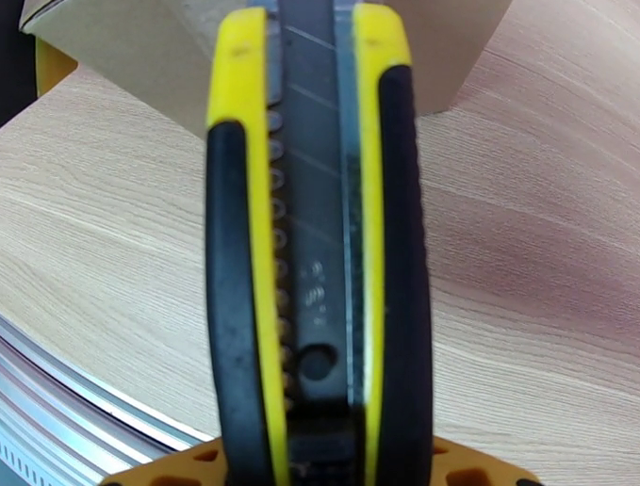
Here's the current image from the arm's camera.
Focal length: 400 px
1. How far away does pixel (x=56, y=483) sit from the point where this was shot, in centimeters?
23.3 centimeters.
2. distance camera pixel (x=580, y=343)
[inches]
8.0 inches.
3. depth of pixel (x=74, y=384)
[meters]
0.234 meters.
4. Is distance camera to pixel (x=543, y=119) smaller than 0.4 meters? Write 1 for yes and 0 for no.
1
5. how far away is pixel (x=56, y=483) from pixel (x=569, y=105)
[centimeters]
49.7 centimeters.
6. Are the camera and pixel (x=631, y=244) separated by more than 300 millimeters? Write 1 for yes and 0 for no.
0
